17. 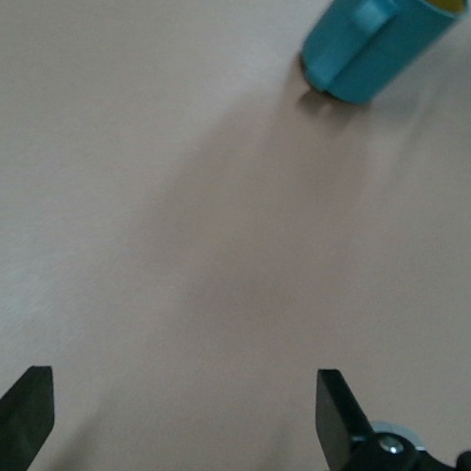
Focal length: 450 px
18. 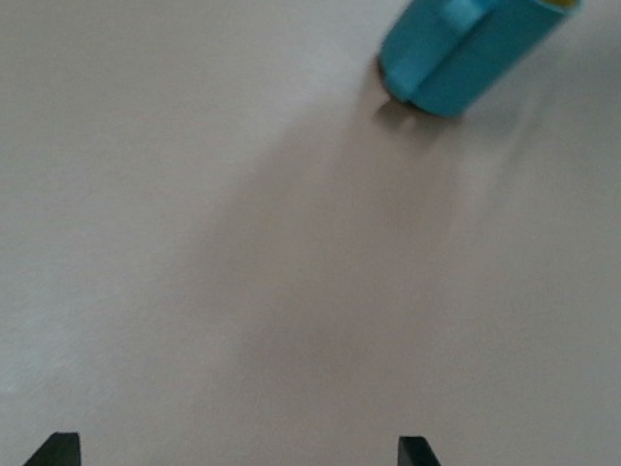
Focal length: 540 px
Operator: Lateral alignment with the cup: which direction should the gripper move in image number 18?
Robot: right
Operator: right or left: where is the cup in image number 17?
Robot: right
